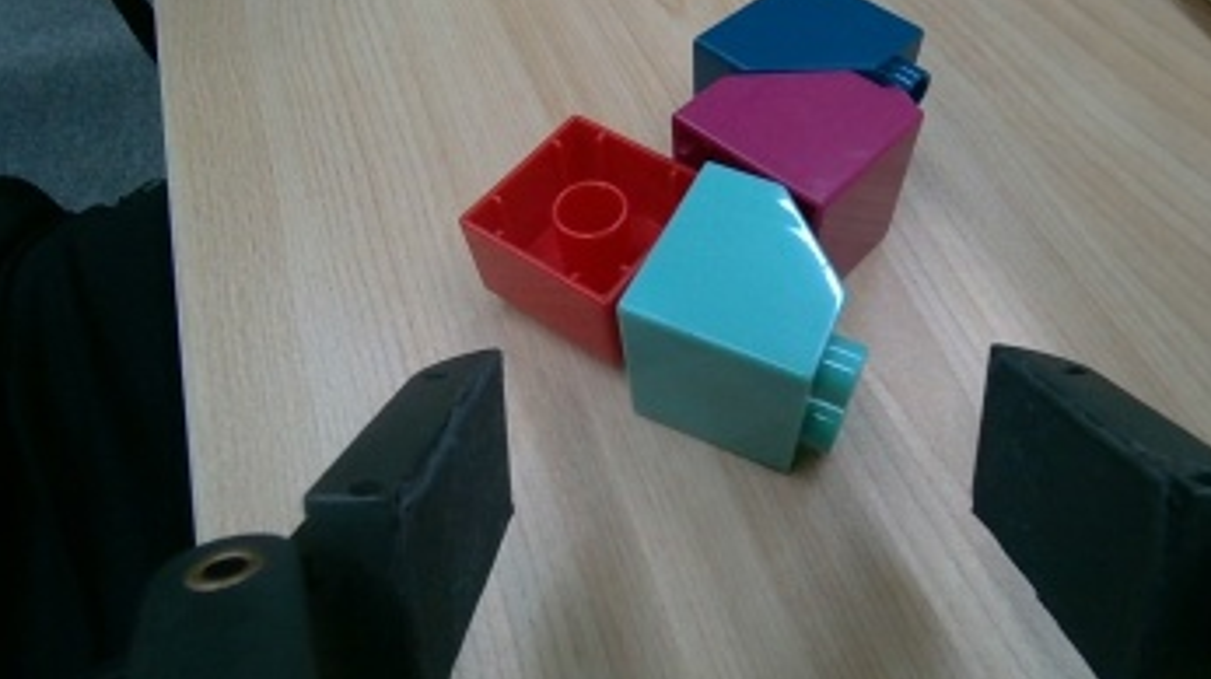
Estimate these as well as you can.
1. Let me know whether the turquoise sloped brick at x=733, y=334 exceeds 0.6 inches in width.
yes
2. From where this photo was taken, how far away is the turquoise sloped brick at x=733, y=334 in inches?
4.1 inches
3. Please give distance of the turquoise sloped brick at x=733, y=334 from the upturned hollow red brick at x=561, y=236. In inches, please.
1.5 inches
